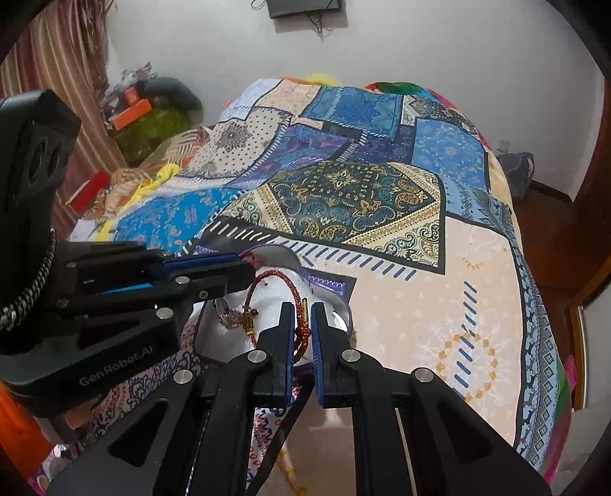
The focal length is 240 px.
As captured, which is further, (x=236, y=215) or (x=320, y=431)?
(x=236, y=215)

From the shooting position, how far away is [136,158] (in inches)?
52.87

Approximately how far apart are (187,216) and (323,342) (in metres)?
0.278

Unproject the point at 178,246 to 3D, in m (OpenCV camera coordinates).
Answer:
(-0.148, -0.007, 0.267)

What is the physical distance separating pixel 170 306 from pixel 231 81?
65.02 inches

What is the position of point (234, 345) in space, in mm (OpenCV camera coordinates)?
(-39, 58, 137)

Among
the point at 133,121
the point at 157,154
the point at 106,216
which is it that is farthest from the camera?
the point at 133,121

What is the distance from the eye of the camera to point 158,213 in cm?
30.9

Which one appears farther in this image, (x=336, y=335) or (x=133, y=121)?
(x=133, y=121)

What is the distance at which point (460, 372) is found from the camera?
0.392ft

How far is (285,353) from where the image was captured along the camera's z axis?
0.081 meters

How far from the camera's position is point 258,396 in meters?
0.065

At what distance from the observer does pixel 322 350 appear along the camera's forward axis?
0.271ft

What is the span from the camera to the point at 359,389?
6.3 centimetres

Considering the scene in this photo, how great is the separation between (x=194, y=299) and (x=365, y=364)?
8.0 cm

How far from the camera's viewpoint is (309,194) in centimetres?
24.5

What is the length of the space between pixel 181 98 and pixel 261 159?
4.462 feet

